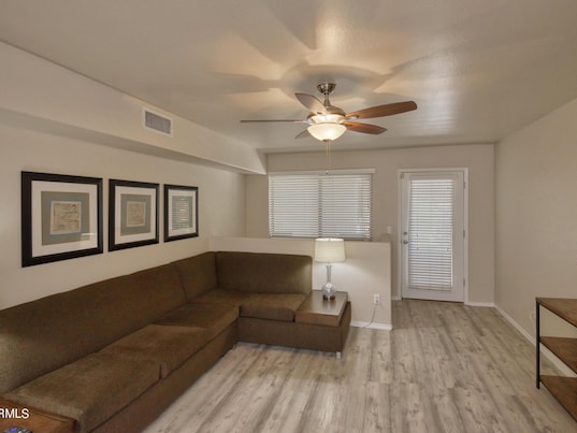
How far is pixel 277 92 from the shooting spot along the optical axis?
8.31 ft

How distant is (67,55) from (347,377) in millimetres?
3161

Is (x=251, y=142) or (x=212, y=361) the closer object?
(x=212, y=361)

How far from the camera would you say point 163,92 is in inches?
101

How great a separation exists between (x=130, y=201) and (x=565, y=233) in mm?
4078

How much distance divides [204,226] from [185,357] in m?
2.19

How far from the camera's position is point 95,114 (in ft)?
7.67

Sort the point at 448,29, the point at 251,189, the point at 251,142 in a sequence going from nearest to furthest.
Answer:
the point at 448,29
the point at 251,142
the point at 251,189

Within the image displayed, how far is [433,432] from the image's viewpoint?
2058mm

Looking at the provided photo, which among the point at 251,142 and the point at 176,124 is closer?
the point at 176,124

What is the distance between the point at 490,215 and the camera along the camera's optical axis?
4.52 m

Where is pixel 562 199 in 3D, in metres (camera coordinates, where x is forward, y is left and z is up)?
(2.75, -2.50, 0.16)

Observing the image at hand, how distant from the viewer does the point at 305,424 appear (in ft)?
7.15

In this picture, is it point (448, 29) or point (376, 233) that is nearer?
point (448, 29)

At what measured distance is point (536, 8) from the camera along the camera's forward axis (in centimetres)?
139

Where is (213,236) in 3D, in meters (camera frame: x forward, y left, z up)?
(4.51, 1.07, -0.29)

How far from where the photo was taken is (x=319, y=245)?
3.63 metres

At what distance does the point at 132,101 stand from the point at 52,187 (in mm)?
916

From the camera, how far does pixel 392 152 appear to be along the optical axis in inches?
193

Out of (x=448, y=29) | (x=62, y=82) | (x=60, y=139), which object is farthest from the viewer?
(x=60, y=139)

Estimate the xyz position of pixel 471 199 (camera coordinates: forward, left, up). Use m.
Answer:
(4.58, -2.75, 0.26)

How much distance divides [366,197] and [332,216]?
0.66m

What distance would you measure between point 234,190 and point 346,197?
1.88m
